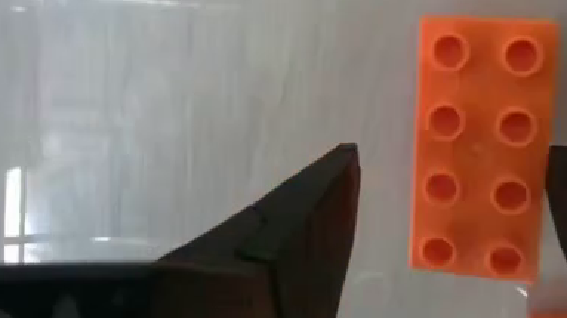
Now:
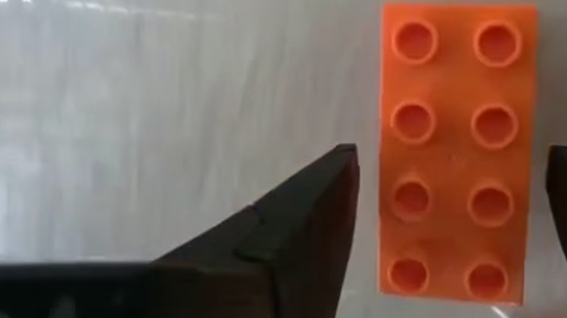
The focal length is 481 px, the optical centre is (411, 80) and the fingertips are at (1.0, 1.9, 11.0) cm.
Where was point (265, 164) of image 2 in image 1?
[304, 152]
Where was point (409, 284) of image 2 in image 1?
[438, 260]
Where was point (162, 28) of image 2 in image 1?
[199, 22]
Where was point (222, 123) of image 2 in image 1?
[265, 115]
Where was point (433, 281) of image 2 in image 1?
[458, 259]
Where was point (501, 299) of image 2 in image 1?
[517, 277]
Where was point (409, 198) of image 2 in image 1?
[439, 187]
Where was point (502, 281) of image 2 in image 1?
[519, 262]
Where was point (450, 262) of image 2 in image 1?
[474, 243]
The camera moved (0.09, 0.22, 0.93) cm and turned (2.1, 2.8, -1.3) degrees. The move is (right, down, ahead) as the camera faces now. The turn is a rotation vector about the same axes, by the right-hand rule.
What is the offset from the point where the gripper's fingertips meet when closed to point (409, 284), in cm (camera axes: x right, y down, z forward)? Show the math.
Same point in image 1: (438, 260)
Lens distortion: small
With the camera's turn undone = (438, 260) rotated by (-2.1, -2.8, 1.3) degrees = (410, 280)
Disparity in y = 280 - 284 = -4 px, too small to triangulate
Depth by eye ≈ 9.2 cm
Right of the camera = (x - centre x) × depth / focal length = (409 - 411) × 9.2 / 481 = 0.0 cm
Down from the camera = (y - centre y) × depth / focal length = (284 - 80) × 9.2 / 481 = 3.9 cm
From the fingertips = (right, down, depth) - fingertips = (0.0, 3.9, 9.2) - (1.0, 1.9, 11.0) = (-1.0, 2.0, -1.8) cm
Between the fingers? maybe
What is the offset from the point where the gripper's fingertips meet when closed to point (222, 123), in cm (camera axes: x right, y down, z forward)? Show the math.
Same point in image 1: (265, 115)
Lens distortion: small, but the parallax is too slight for a reliable depth
Depth by eye ≈ 12.3 cm
Right of the camera = (x - centre x) × depth / focal length = (222 - 411) × 12.3 / 481 = -4.8 cm
Down from the camera = (y - centre y) × depth / focal length = (123 - 80) × 12.3 / 481 = 1.1 cm
From the fingertips = (right, down, depth) - fingertips = (-4.8, 1.1, 12.3) - (1.0, 1.9, 11.0) = (-5.8, -0.8, 1.3) cm
Between the fingers? no
